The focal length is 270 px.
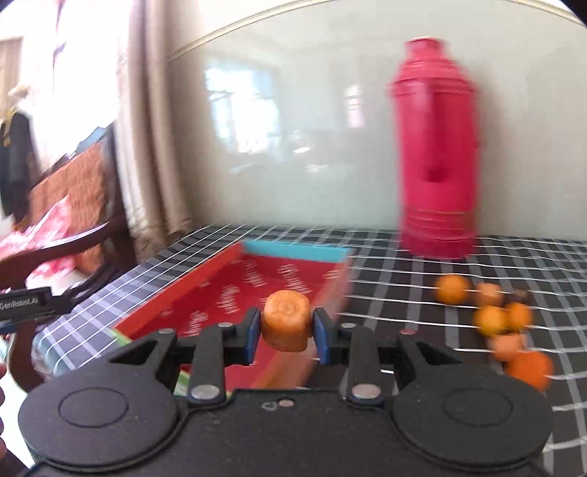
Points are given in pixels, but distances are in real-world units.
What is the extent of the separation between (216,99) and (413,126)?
1.610 ft

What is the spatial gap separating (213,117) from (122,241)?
45.1cm

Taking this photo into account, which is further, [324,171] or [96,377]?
[324,171]

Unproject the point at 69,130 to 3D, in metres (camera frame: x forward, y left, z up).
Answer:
(1.139, 1.313, 0.720)

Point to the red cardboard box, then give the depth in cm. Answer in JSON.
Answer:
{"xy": [206, 293], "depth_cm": 32.5}

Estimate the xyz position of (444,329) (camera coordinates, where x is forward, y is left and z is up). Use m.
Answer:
(0.239, -0.163, -0.083)

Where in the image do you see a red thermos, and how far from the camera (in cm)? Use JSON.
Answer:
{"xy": [436, 154], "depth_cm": 31.3}

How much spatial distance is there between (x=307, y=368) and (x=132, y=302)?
0.29 meters

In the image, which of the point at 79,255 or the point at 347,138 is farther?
the point at 79,255

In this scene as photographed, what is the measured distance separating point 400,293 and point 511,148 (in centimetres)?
38.2

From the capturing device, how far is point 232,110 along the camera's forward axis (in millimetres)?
591

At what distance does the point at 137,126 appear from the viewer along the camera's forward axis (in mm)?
565

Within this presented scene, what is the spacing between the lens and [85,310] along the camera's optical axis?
1.134ft

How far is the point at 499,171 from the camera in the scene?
1.274ft

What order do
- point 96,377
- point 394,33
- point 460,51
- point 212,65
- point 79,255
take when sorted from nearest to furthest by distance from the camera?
1. point 96,377
2. point 460,51
3. point 394,33
4. point 212,65
5. point 79,255

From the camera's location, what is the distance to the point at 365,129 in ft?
1.59

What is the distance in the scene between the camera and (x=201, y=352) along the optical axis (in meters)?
0.07

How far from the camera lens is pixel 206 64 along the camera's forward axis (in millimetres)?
571

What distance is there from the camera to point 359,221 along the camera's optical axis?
21.96 inches
